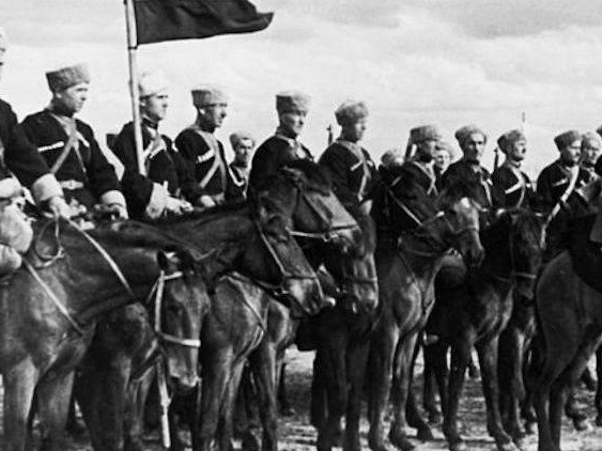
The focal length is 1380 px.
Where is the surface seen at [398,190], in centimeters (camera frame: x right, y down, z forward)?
(82, -29, 1162)

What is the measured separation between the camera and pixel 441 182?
12.8 m

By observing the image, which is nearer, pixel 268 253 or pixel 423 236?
pixel 268 253

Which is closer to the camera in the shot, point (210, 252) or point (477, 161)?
point (210, 252)

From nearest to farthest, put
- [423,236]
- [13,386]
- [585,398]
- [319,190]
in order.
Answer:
[13,386]
[319,190]
[423,236]
[585,398]

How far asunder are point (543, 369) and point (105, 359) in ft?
13.4

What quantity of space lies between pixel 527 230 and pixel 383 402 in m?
2.06

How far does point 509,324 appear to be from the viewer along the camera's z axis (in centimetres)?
1335

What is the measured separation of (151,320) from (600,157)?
424cm

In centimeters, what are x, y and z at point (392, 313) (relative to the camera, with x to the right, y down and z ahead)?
(77, 74, 1153)

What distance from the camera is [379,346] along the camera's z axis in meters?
11.6

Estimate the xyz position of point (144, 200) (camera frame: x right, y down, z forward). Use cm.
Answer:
(-121, -19, 1090)

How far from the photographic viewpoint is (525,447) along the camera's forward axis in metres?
12.5

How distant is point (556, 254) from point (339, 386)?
9.34ft

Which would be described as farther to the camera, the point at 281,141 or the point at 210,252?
the point at 281,141

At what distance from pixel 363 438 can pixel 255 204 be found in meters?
4.61

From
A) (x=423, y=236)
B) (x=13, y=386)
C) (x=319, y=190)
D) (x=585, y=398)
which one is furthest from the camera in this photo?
(x=585, y=398)

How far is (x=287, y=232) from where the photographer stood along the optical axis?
9108 mm

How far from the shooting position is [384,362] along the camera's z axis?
11.6 meters

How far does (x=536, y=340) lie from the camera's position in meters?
14.1

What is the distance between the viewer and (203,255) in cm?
876

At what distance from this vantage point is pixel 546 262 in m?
13.1

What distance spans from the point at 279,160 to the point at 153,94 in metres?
1.81
